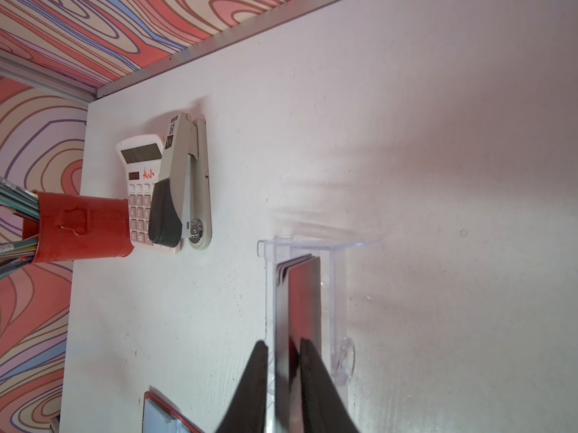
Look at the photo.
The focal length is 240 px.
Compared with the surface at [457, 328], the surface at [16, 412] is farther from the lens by 35.0 centimeters.
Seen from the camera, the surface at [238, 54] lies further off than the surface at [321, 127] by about 6.1 centimeters.
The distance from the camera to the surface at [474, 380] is 15.4 centimeters.
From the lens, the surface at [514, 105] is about 15.4 centimeters away.
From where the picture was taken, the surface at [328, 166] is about 21.8 centimeters away.
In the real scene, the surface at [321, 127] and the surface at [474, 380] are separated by 20.4 centimeters, point to point.
